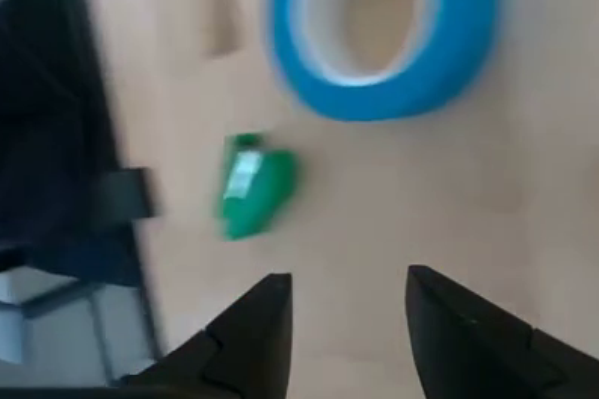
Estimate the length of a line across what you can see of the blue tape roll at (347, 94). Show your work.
Actual size: about 6.1 cm
Edges: (270, 24), (494, 24)
Size in the image = 494 - 270 = 224 px
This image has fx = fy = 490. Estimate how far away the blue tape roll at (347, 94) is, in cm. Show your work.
Depth = focal length * actual size / size in the image = 490 * 6.1 / 224 = 13.3 cm
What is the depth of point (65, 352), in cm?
122.5
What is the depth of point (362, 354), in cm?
17.8
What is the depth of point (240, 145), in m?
0.182
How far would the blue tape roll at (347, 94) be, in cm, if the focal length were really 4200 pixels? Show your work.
Depth = focal length * actual size / size in the image = 4200 * 6.1 / 224 = 114.4 cm
